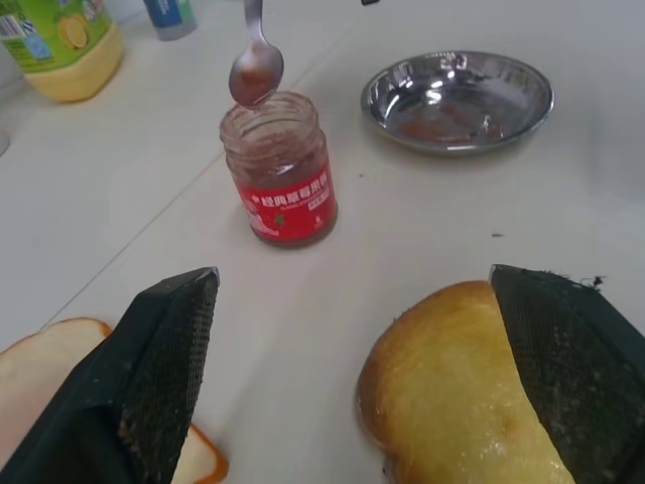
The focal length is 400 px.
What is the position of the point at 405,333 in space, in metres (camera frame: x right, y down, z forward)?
(0.038, 0.040, 0.180)

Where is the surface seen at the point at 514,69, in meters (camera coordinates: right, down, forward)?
(0.151, -0.139, 0.309)

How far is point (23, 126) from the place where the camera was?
425mm

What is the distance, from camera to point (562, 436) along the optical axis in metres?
0.07

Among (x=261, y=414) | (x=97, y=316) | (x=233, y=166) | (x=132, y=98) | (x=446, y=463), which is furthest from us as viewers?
(x=132, y=98)

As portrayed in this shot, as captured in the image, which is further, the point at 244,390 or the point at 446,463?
the point at 244,390

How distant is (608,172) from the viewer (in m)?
0.25

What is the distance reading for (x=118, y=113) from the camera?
409 millimetres

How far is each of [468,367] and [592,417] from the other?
0.338 feet

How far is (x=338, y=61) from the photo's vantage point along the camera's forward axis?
0.42 metres

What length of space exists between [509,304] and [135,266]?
0.773 feet

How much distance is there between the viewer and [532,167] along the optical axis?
10.48 inches

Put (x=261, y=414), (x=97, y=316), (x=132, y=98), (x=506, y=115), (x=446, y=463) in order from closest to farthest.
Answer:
(x=446, y=463) → (x=261, y=414) → (x=97, y=316) → (x=506, y=115) → (x=132, y=98)

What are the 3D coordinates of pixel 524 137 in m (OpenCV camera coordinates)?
(0.148, -0.079, 0.289)

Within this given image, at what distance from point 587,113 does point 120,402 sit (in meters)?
0.35

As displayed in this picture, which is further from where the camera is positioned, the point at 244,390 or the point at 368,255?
the point at 368,255

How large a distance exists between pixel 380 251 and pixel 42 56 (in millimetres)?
408

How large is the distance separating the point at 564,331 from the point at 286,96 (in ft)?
0.61

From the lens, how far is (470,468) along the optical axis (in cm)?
14.1

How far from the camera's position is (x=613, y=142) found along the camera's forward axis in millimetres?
271

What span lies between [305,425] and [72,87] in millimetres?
440

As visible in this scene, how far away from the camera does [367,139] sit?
0.32 metres
